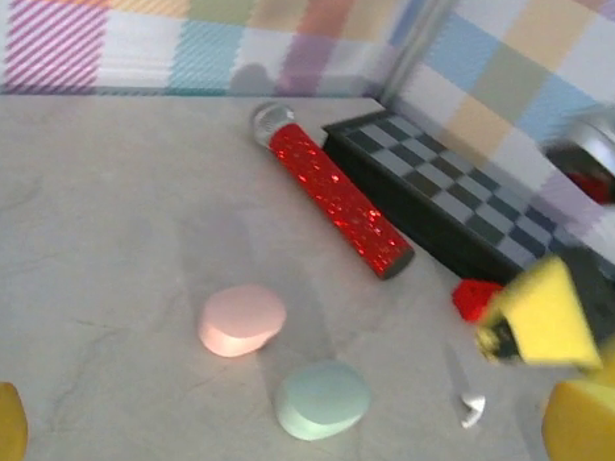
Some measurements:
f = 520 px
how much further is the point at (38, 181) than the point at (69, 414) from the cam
About 4.5 inches.
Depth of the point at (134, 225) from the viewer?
Around 15.2 inches.
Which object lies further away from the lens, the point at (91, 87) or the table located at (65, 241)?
My answer is the point at (91, 87).
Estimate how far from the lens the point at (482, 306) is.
18.3 inches or so.
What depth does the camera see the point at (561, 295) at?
Close to 10.7 inches.
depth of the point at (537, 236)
Its depth is about 22.8 inches.
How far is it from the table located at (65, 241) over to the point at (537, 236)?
18.9 inches or so.
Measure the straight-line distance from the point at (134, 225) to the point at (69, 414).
My estimate is 6.2 inches.
